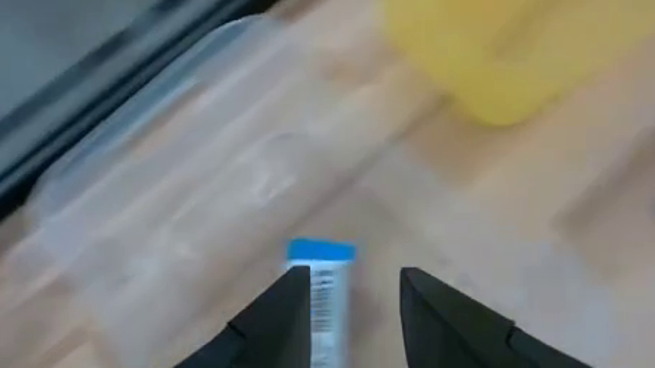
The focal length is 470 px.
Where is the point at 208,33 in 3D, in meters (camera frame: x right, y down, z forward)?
(-0.079, -0.100, 0.311)

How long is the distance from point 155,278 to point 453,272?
16.2 cm

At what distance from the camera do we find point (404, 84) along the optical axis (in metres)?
0.285

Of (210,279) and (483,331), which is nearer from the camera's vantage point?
(483,331)

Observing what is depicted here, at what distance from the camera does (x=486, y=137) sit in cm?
26.1

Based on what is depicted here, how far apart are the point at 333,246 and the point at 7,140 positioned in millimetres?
248

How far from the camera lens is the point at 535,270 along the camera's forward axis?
22.9 centimetres

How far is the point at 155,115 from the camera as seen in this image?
305 mm

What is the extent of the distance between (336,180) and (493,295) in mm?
102

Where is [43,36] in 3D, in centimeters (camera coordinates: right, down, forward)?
(-23.1, -12.0, 37.4)

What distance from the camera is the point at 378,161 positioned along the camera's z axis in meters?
0.266

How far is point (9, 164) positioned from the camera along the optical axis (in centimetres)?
29.5

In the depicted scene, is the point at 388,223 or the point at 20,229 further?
the point at 20,229

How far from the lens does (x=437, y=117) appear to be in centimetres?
27.2

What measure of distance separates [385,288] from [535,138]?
116mm

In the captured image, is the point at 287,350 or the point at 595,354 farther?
the point at 595,354

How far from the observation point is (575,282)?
0.733 ft
